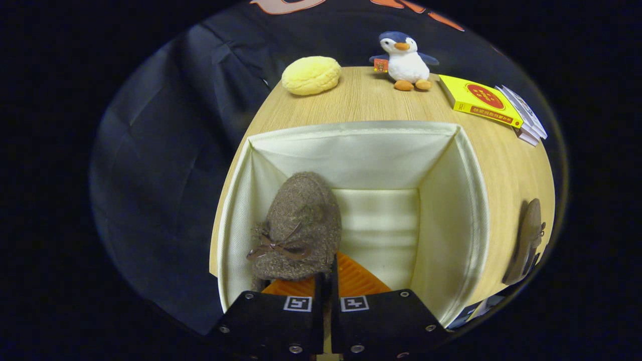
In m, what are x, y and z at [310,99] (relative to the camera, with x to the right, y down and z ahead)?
(-0.045, -0.294, 0.414)

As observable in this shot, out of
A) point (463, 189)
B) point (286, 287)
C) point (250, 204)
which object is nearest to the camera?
point (286, 287)

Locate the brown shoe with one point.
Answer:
(298, 228)

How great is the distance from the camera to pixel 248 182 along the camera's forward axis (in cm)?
16.1

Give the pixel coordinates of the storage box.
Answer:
(474,200)

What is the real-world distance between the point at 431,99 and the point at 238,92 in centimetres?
87.3

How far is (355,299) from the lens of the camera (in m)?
0.065

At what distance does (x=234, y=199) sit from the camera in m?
0.145

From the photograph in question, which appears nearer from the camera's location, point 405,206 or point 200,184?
point 405,206

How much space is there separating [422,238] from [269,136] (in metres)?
0.247

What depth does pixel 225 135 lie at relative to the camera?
2.499 feet

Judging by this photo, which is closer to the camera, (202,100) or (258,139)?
(258,139)

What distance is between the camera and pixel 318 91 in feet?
1.257

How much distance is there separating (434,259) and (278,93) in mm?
637

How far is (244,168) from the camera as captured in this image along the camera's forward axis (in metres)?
0.160

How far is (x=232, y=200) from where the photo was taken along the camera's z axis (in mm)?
142

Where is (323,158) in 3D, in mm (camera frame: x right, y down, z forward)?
(-3, -36, 181)

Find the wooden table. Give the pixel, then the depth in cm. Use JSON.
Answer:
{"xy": [381, 103], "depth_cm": 35.0}

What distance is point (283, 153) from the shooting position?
0.177m

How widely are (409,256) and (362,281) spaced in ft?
0.545
